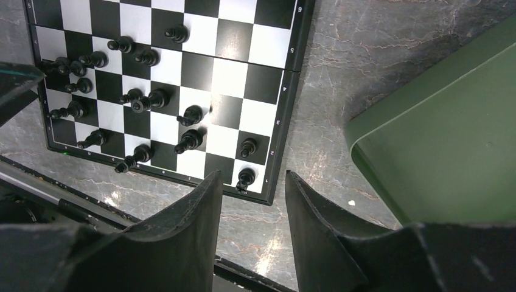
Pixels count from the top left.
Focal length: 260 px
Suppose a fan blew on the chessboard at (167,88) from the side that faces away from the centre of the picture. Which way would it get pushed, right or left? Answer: right
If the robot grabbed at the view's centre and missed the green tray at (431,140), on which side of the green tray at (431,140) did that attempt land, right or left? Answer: left
